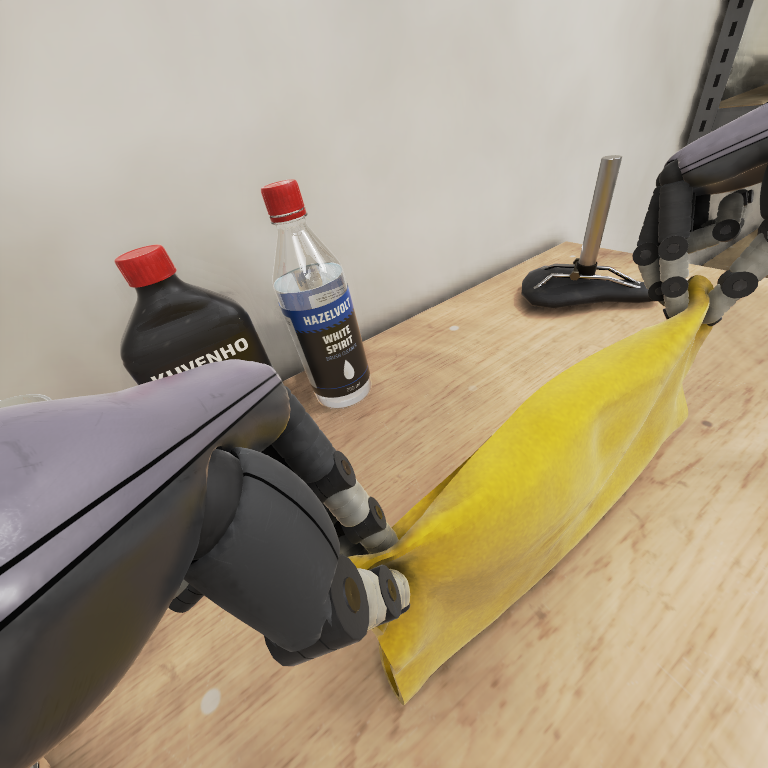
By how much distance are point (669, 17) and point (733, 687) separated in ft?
3.147

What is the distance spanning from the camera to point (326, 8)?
0.362m

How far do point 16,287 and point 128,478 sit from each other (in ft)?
1.402

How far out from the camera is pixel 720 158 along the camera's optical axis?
209 mm

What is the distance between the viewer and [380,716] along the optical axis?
218mm

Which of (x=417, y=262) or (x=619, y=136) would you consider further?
(x=619, y=136)

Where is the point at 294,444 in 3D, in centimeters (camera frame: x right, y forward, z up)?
(-3.2, 12.7, -2.2)

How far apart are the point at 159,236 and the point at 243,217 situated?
89mm

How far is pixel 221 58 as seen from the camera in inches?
13.26

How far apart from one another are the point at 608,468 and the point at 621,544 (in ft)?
0.294

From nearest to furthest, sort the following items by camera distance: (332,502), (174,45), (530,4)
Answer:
(332,502), (174,45), (530,4)

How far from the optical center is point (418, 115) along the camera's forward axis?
46.2cm

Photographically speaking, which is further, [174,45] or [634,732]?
[174,45]

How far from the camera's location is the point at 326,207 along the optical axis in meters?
0.451

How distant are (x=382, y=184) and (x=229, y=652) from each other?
20.60 inches

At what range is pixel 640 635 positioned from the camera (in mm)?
225

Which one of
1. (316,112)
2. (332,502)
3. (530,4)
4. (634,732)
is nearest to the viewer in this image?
(332,502)

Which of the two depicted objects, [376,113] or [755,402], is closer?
[755,402]

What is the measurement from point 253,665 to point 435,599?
0.174 metres

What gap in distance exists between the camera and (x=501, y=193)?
1.953 ft

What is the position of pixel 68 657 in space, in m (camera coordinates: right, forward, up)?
(-0.036, 0.041, -0.032)

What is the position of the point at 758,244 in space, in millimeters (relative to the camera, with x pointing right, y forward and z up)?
(227, 216, 84)

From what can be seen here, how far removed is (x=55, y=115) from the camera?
0.298 meters
